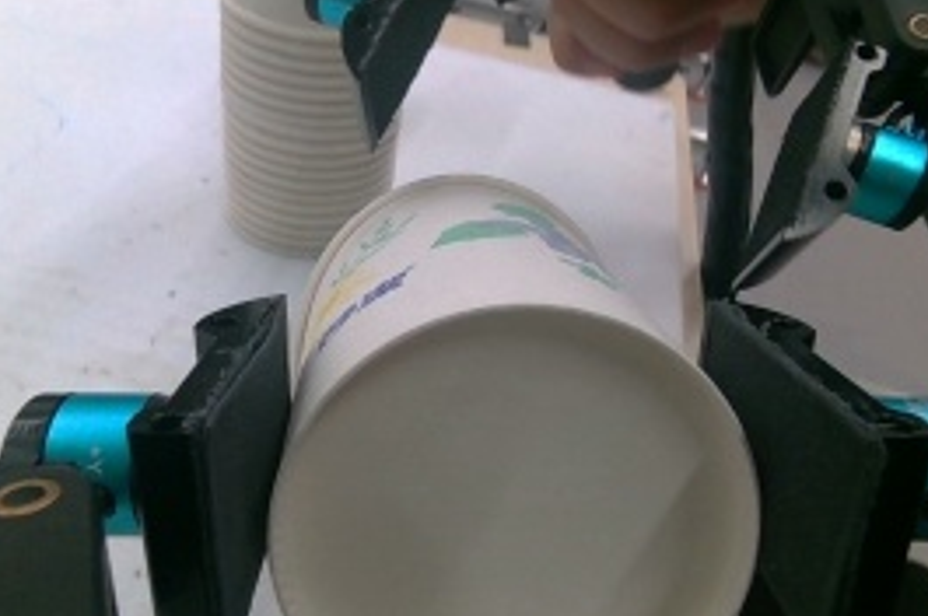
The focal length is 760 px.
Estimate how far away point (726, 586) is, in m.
0.081
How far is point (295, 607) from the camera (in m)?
0.083
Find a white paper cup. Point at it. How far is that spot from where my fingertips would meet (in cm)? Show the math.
Where the fingertips would meet: at (492, 395), depth ≈ 11.4 cm
White paper cup: at (513, 547), depth ≈ 8.1 cm
Ahead = object depth - fingertip depth = 8.1 - 11.4 = -3.3 cm
Right of the fingertips ≈ -0.1 cm
Down from the fingertips ≈ 1.4 cm
Total distance = √(ahead² + right² + down²) = √((-3.3)² + (-0.1)² + 1.4²) = 3.6 cm
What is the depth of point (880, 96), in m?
0.133
